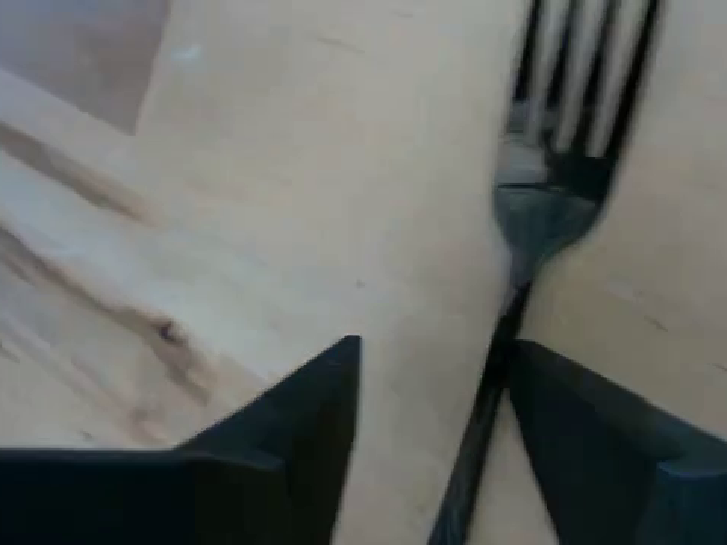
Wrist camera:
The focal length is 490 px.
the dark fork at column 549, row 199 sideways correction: 18 millimeters right
